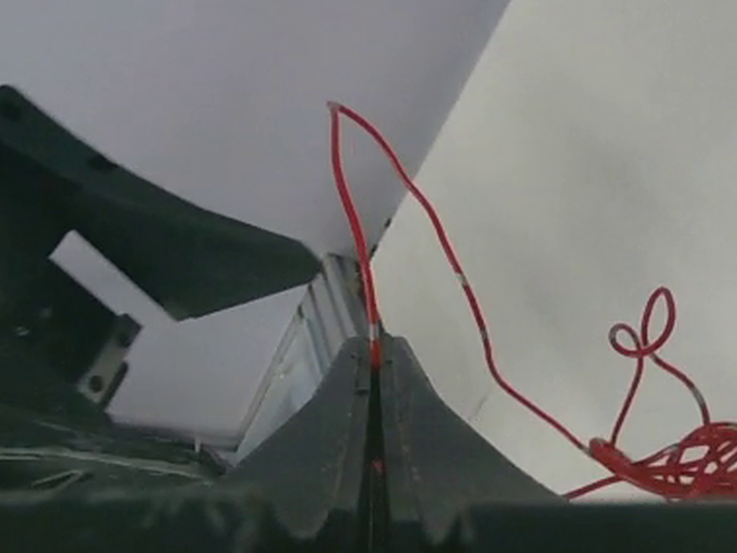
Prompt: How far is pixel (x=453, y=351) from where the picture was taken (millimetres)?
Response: 535 mm

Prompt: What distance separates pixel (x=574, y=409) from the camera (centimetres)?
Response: 42.0 cm

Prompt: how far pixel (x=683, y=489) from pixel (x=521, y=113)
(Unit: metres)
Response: 0.272 m

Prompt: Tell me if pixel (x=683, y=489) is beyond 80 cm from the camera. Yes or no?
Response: No

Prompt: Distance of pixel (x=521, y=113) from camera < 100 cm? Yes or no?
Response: Yes

